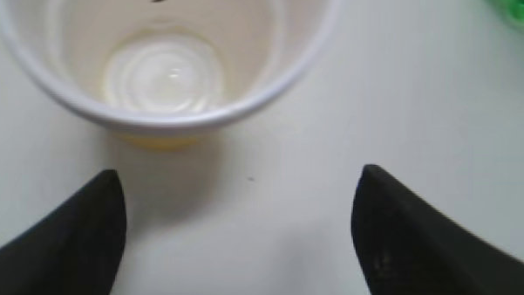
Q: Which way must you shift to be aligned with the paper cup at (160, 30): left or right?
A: With the gripper as reference, the paper cup at (160, 30) sits to the left.
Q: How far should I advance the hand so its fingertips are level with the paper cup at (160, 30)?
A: To be level with the paper cup at (160, 30), the gripper must still advance 54 mm.
